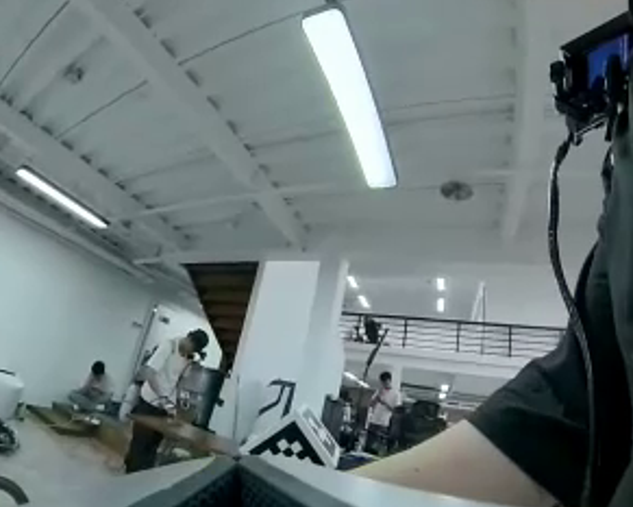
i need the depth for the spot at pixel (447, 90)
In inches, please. I'd say 74.2in.
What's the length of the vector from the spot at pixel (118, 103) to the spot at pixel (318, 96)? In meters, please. roughly 1.535m
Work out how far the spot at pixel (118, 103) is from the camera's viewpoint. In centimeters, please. I'd estimate 218.5cm.
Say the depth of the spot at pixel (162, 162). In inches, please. I'd say 111.7in.
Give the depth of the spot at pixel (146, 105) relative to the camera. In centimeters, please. Looks like 222.1cm.
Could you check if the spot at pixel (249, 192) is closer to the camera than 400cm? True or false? true
